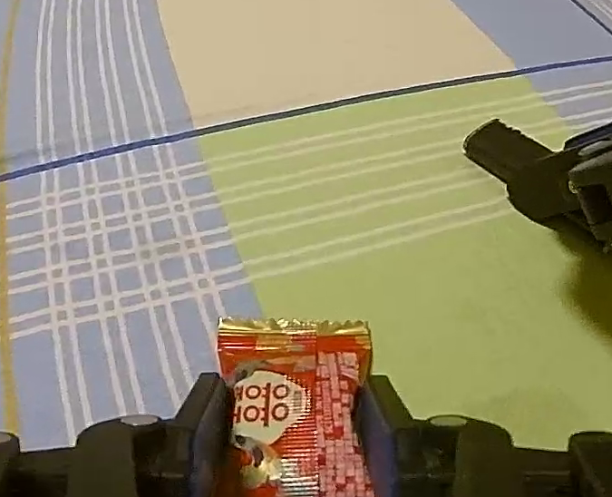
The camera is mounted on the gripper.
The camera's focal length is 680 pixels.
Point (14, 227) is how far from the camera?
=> ~21.5 centimeters
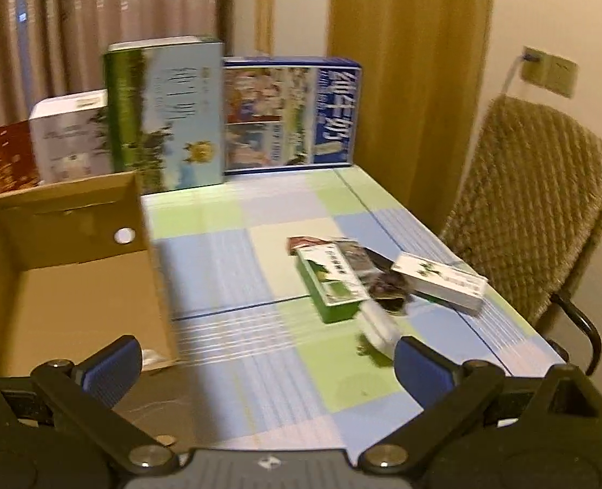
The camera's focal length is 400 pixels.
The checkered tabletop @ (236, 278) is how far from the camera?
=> ~53.9 centimeters
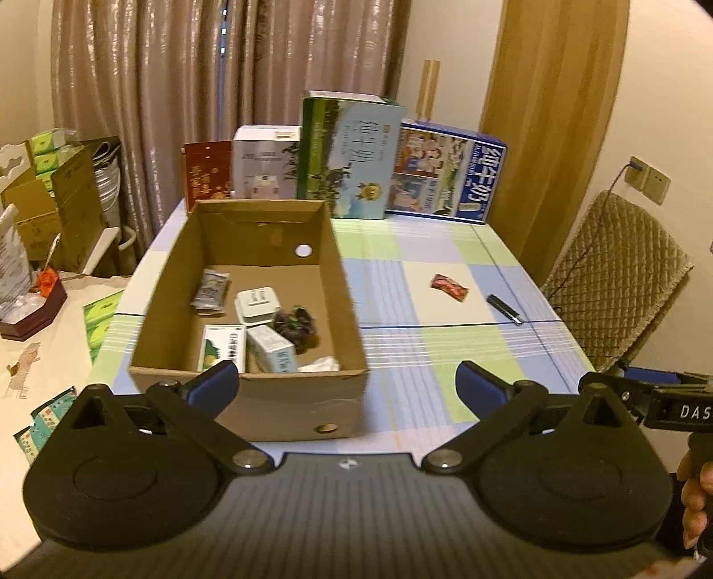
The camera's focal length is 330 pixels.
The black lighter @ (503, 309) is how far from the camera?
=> ~55.4 centimeters
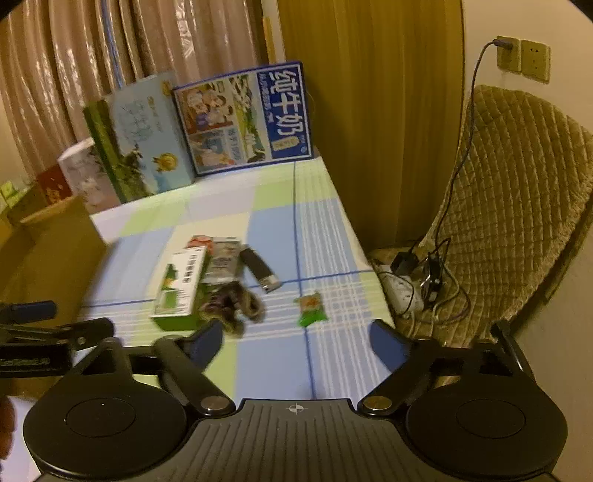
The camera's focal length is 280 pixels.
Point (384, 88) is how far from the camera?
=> ~59.3 centimeters
